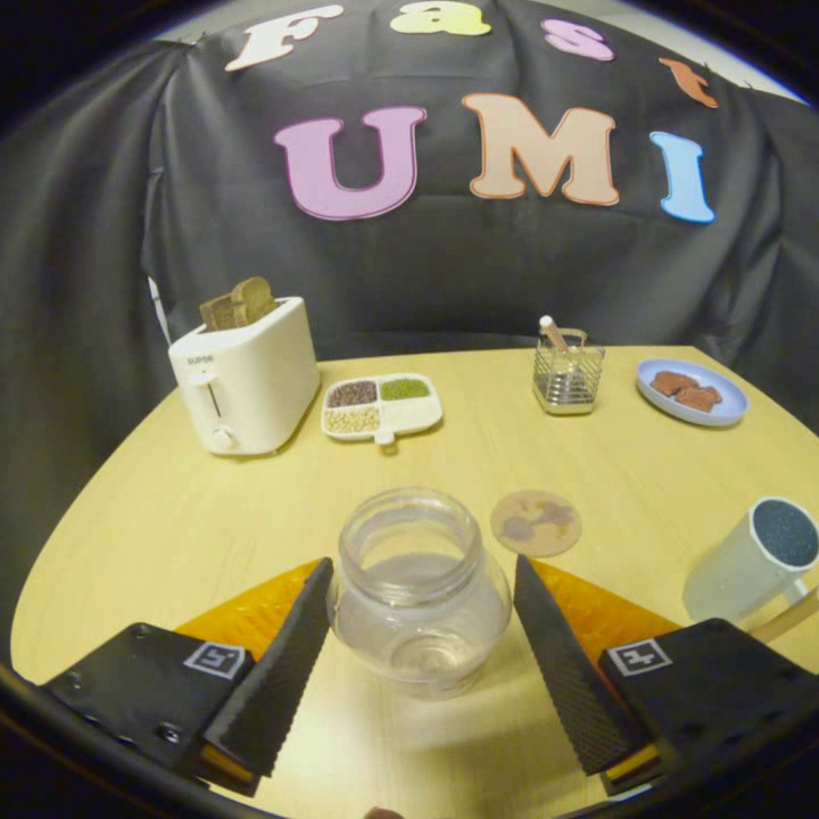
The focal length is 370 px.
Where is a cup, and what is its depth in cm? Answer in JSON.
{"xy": [728, 584], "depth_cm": 16.6}
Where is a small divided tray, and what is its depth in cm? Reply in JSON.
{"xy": [385, 407], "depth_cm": 44.4}
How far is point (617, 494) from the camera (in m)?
0.33
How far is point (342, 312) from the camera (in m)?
0.69
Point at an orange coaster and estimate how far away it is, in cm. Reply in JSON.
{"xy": [536, 519], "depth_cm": 30.2}
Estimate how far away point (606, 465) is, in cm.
36.8
